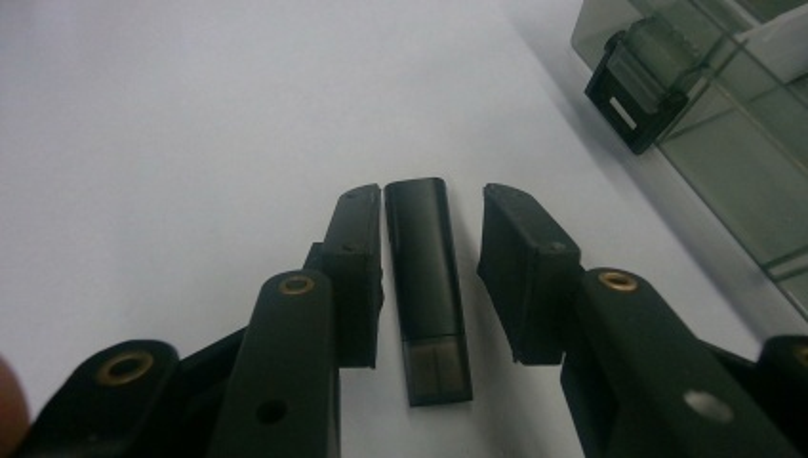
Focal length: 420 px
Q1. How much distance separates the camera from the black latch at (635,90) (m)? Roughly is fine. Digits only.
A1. 0.11

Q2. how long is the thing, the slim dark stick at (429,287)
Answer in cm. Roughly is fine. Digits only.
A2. 6

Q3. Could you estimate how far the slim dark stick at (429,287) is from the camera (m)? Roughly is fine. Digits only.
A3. 0.10

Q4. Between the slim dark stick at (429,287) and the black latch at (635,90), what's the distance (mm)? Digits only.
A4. 79

